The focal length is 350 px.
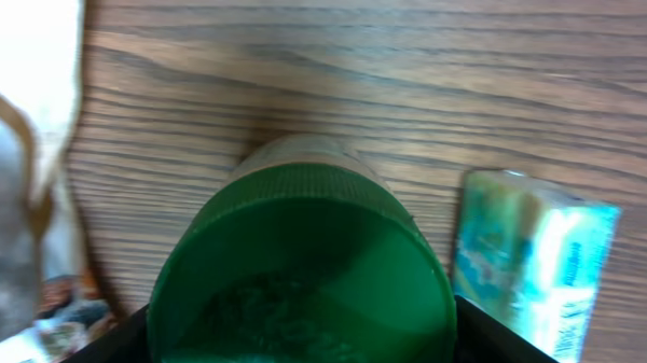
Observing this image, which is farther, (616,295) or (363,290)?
(616,295)

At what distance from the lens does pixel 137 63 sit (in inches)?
5.35

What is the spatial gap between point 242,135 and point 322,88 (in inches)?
1.51

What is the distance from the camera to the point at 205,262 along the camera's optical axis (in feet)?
0.221

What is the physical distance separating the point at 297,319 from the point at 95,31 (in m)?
0.133

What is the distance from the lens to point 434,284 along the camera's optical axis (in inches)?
2.78

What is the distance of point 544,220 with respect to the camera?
0.111m

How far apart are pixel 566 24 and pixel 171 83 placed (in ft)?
0.526

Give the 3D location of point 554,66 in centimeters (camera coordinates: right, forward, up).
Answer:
(9.6, 14.5, 4.8)

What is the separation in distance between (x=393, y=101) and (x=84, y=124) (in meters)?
0.126

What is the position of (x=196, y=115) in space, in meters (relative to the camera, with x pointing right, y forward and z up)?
(-0.052, 0.142, 0.027)

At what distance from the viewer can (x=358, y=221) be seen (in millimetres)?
67

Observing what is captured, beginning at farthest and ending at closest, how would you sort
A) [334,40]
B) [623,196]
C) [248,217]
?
[623,196] > [334,40] > [248,217]

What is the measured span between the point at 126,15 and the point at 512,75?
155 millimetres

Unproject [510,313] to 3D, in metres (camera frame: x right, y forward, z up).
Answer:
(0.067, 0.124, -0.047)

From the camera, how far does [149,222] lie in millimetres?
152

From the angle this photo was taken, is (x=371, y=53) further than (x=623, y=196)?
No

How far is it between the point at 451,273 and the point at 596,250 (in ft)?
0.214

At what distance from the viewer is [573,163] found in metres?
0.156

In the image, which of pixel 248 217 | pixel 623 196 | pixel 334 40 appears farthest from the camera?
pixel 623 196

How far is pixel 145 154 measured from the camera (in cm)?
14.5

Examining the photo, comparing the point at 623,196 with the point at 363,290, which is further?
the point at 623,196

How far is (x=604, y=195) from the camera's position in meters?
0.161
